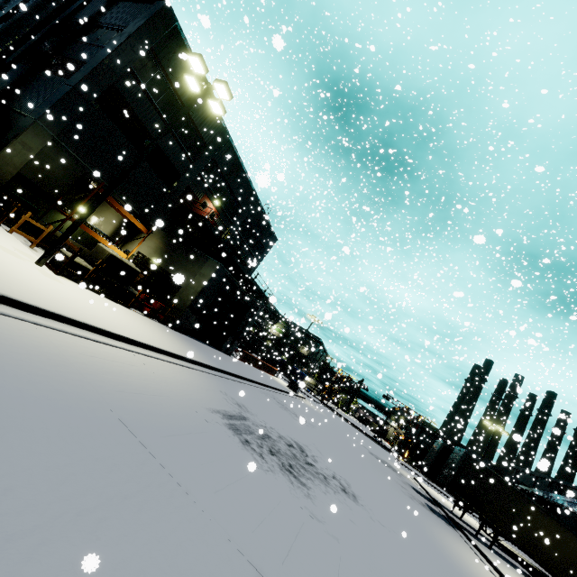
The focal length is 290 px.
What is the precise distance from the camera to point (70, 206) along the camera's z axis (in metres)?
17.3

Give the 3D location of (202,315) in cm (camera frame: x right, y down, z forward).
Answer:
(-579, 179, 1939)

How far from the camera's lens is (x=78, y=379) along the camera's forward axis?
207 inches

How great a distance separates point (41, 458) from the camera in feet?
10.4

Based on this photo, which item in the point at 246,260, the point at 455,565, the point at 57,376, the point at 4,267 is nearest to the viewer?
the point at 57,376

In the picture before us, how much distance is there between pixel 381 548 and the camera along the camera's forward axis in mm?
7184

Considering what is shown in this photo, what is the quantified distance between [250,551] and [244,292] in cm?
1917

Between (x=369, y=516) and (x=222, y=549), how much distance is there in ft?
24.3

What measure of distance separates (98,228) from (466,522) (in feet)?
119

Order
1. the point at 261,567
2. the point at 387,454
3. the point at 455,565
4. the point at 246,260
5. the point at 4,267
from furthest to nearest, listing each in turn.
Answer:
the point at 387,454
the point at 246,260
the point at 455,565
the point at 4,267
the point at 261,567

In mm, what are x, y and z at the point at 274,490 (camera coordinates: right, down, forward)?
(-303, 4388, 6254)

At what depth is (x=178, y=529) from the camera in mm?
3490

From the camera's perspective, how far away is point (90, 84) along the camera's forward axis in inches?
602

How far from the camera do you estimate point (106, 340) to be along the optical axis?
319 inches

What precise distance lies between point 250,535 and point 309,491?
388 cm

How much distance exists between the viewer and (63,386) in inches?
186

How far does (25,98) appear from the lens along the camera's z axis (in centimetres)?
1588

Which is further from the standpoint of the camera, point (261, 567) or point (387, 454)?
point (387, 454)

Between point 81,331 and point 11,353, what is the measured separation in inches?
117

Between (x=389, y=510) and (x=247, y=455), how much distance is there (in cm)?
805

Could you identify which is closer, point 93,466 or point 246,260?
point 93,466

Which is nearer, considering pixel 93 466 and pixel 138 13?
pixel 93 466

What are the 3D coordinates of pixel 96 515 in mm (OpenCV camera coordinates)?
(-1972, 2323, 2955)
